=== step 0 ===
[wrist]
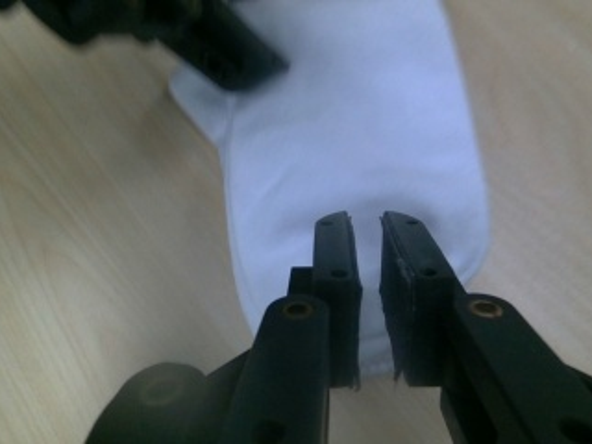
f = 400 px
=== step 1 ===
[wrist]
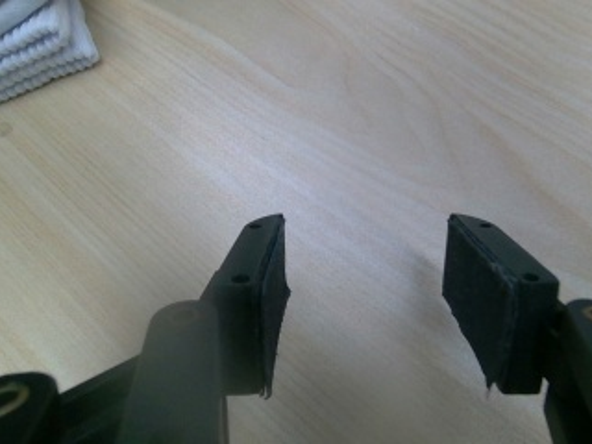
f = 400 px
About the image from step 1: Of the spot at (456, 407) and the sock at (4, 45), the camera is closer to the spot at (456, 407).
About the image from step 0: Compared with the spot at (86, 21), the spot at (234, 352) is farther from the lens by 5.9cm.
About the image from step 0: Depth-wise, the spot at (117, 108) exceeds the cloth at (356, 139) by 2.9cm.
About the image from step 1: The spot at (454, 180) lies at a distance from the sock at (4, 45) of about 16.2cm.
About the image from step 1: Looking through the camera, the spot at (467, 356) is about 11.4cm away.
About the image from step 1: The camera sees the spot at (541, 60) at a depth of 14.0cm.
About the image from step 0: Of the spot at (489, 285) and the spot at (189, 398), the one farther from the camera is the spot at (489, 285).
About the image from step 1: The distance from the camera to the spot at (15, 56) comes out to 15.1cm.
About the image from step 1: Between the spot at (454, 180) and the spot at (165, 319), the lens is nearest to the spot at (165, 319).
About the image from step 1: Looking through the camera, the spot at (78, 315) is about 13.4cm away.
